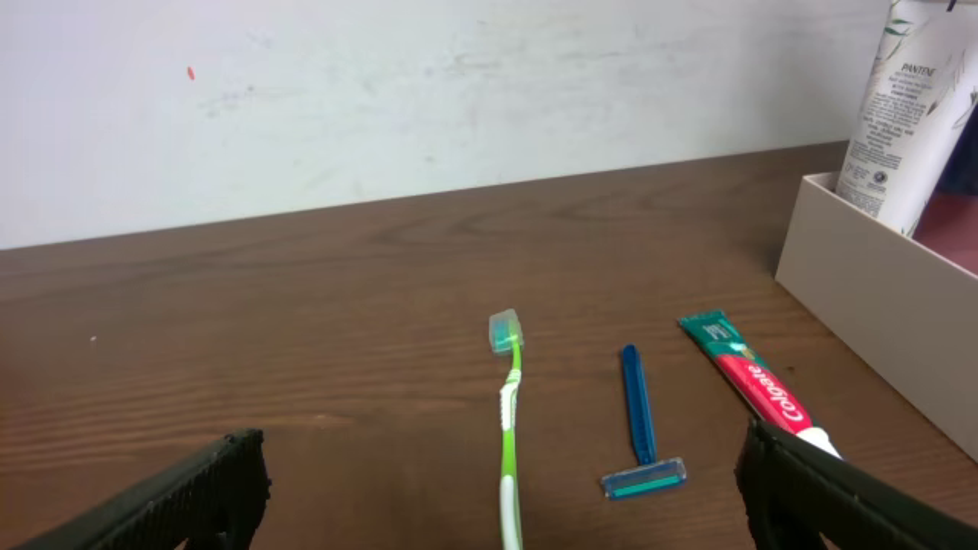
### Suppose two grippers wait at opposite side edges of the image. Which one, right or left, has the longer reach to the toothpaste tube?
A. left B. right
A.

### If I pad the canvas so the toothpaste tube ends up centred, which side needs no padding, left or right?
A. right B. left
B.

